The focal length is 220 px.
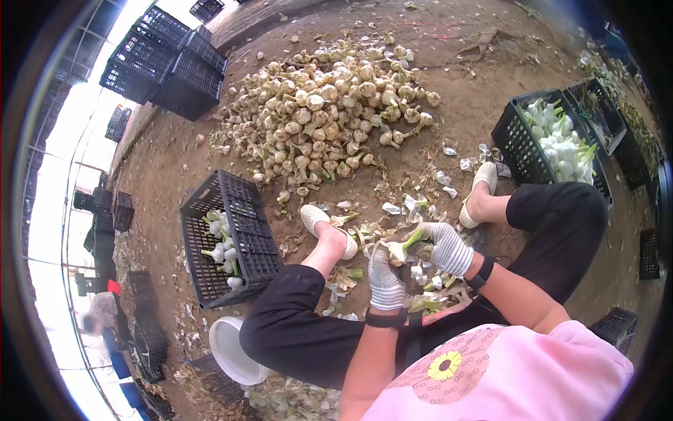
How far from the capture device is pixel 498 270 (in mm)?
282

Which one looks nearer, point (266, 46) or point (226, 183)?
point (226, 183)

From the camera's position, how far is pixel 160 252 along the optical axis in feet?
3.588

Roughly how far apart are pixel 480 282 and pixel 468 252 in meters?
0.055

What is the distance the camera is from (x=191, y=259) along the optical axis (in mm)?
641

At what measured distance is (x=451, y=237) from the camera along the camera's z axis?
1.044 feet

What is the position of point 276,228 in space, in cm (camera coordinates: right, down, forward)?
(-26.2, 4.8, 78.7)

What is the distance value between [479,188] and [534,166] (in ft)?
0.684

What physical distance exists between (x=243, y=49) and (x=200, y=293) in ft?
5.174

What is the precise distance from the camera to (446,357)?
24.6cm

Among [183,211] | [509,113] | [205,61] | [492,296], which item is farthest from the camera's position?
[205,61]

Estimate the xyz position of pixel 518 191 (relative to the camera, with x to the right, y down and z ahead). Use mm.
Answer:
(415, -58, 390)

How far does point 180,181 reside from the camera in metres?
1.083

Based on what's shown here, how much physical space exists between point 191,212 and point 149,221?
1048 mm

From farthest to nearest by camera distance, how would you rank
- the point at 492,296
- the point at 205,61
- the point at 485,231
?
the point at 205,61, the point at 485,231, the point at 492,296

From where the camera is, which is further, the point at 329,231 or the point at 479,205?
the point at 329,231

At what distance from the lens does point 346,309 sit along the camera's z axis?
68.6cm

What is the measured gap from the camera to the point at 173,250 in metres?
1.031

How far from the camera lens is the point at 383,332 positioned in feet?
1.046

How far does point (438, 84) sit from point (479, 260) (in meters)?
0.757

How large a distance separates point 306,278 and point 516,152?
0.742m

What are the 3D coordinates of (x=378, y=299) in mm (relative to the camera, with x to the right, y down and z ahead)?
(55, 140, 339)

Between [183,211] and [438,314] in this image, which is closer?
[438,314]
